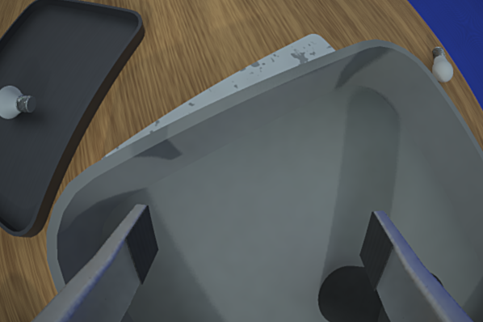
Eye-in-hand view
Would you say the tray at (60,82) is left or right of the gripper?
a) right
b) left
b
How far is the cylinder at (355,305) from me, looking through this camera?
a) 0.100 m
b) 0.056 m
a
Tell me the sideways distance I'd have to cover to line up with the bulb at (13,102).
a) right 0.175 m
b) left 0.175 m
b
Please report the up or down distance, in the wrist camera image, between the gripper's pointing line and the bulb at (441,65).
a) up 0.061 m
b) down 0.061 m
a
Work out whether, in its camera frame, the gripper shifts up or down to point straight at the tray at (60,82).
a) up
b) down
a
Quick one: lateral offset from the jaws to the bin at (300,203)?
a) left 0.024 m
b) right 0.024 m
b
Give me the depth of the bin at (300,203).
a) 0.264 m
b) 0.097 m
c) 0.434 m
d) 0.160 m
d
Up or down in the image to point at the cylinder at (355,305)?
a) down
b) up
a
